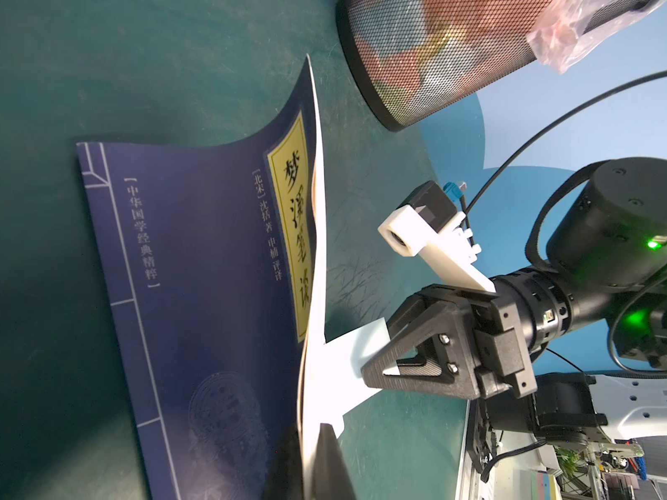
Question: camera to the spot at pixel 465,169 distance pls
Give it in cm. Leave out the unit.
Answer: 57.3

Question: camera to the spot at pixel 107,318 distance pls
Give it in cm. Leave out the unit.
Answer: 11.0

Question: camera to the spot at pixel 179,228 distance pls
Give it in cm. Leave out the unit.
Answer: 13.3

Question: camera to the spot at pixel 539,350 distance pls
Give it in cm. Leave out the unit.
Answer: 22.1

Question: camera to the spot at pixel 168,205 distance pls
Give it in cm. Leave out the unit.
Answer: 13.2

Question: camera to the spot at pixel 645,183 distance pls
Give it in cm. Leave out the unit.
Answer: 19.8

